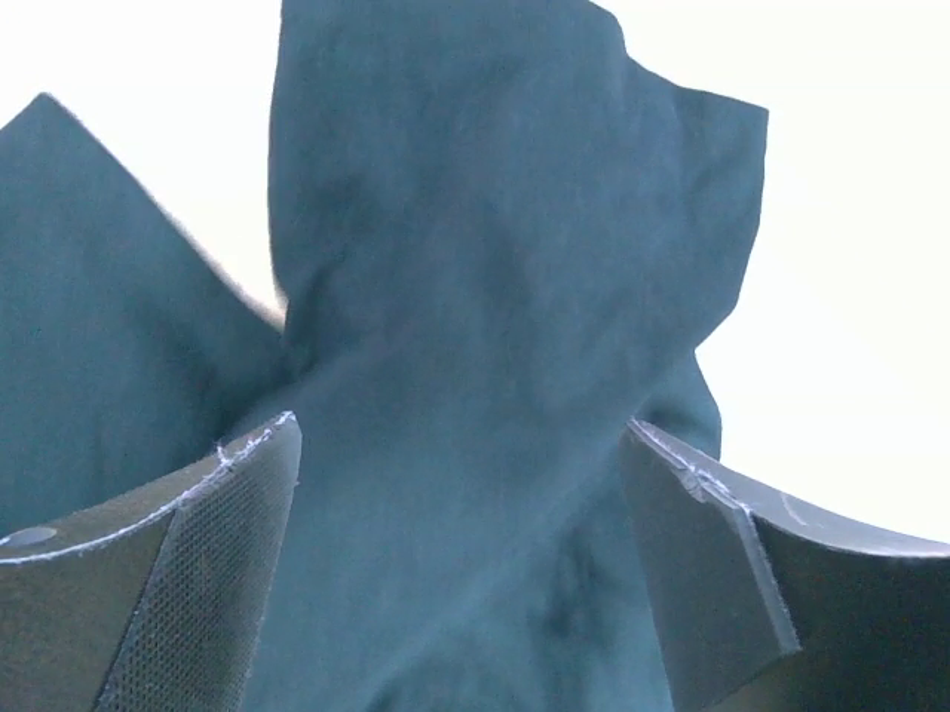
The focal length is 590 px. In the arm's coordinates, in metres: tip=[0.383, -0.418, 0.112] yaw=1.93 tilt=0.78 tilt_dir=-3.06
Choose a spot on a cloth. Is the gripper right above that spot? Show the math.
Cloth: at (475, 267)
Going straight down, the gripper lands at: (409, 378)
Gap right in the picture ≈ 0.028 m
Gap up in the picture ≈ 0.043 m
Picture right, in the arm's axes = (cos(yaw), sin(yaw)) = (cos(1.93), sin(1.93)) = (-0.352, 0.936)
Picture up, in the arm's axes = (-sin(yaw), cos(yaw)) = (-0.936, -0.352)
Move = gap right * picture right + gap up * picture up = 0.028 * (-0.352, 0.936) + 0.043 * (-0.936, -0.352) = (-0.050, 0.011) m
Target = tip + move = (0.383, -0.418) + (-0.050, 0.011) = (0.333, -0.407) m
Length of the move = sqrt((-0.050)^2 + 0.011^2) = 0.051 m
Lined up (within 0.02 m)? 0.051 >= 0.02, so no
